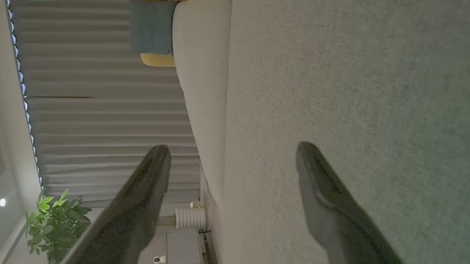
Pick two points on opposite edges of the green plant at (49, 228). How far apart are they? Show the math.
True size: about 69.9 cm
Endpoints: (31, 252), (73, 198)
Size in pixels = sqrt((73 - 31)^2 + (252 - 198)^2) = 68 px
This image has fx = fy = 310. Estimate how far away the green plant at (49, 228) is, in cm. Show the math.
Depth = focal length * true size / size in pixels = 310 * 69.9 / 68 = 318.7 cm
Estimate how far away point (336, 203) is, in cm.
7.8
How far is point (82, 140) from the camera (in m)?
3.946
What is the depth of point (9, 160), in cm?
368.8
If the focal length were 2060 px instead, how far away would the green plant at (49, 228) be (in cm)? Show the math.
Depth = focal length * true size / size in pixels = 2060 * 69.9 / 68 = 2117.6 cm
